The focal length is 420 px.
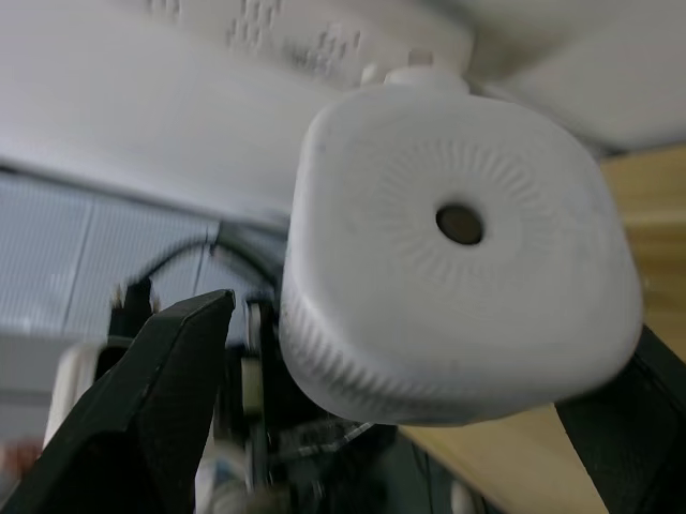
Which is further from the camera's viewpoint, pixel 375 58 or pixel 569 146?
pixel 375 58

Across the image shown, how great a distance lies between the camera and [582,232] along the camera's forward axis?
0.243 feet

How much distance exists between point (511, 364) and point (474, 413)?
0.012 meters

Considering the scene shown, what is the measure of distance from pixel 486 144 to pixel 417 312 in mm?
36

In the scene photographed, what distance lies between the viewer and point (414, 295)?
0.217 ft

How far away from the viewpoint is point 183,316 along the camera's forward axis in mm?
77

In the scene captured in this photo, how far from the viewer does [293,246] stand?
0.069 metres

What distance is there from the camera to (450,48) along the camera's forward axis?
21.5 centimetres

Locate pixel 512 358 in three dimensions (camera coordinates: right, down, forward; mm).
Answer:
(26, 16, 65)

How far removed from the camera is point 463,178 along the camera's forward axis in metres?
0.076

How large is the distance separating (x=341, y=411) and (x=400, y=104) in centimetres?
5.9

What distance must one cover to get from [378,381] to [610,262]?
0.046 metres

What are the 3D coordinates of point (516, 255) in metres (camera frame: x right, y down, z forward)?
(0.029, 0.000, 0.072)

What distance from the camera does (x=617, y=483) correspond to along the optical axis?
2.69 inches

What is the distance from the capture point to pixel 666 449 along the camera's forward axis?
0.201 feet

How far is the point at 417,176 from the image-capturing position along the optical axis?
0.245ft

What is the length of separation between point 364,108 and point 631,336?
61 mm

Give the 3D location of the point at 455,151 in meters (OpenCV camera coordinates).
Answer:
(0.020, -0.020, 0.077)

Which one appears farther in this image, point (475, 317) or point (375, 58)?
point (375, 58)

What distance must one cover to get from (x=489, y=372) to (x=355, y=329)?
22 millimetres
